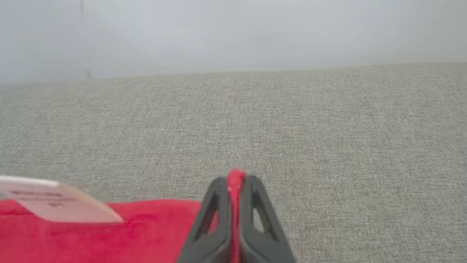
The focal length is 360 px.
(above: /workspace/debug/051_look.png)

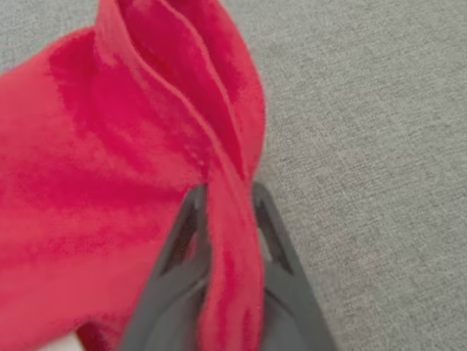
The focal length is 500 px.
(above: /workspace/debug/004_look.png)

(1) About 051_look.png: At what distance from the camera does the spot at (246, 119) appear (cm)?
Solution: 24.9 centimetres.
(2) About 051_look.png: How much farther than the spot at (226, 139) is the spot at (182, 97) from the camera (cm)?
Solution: 5.2 centimetres.
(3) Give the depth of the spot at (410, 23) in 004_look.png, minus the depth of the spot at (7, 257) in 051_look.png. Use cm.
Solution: 6.3 centimetres.
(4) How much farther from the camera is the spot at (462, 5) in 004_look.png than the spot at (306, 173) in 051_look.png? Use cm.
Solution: 3.7 centimetres.
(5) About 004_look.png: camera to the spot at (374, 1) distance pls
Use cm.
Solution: 24.7 centimetres.
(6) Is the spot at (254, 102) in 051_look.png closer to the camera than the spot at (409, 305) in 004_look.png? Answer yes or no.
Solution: No.
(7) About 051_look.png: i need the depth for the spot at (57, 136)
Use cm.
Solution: 25.2 centimetres.
